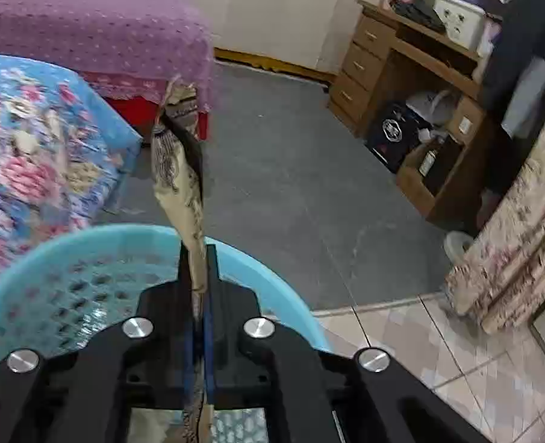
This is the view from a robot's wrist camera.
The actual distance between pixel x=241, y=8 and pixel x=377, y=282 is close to 198 centimetres.
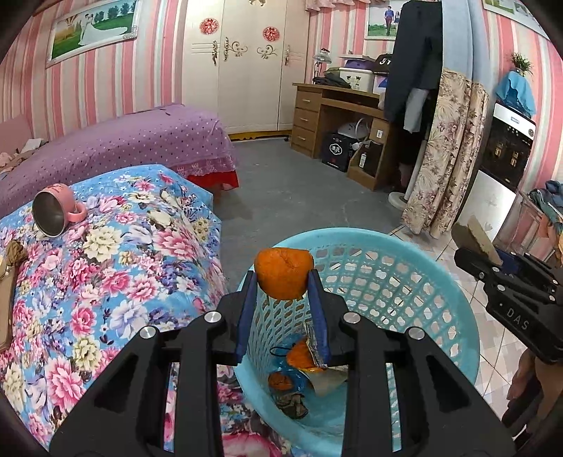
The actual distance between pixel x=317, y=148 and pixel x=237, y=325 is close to 209 centimetres.
